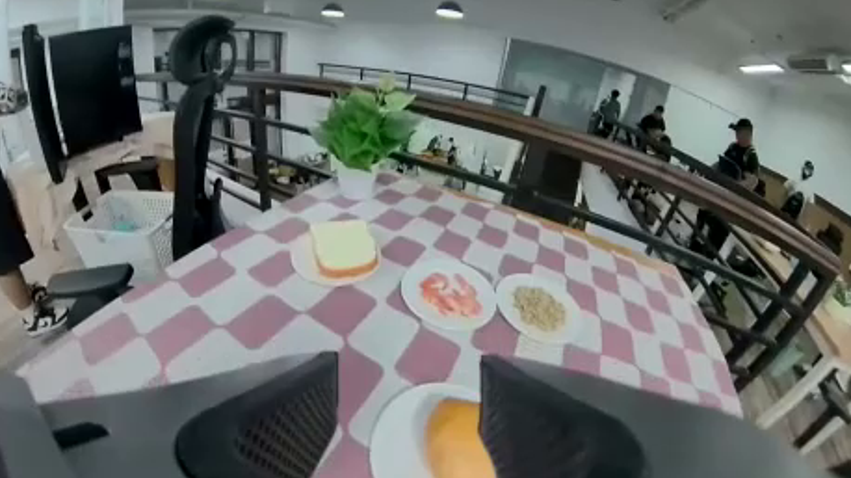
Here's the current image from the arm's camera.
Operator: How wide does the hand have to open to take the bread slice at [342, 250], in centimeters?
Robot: 11
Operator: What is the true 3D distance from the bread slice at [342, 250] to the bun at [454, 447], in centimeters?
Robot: 32
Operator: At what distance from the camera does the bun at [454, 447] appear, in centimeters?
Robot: 20
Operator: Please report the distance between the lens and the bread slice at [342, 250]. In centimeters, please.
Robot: 45
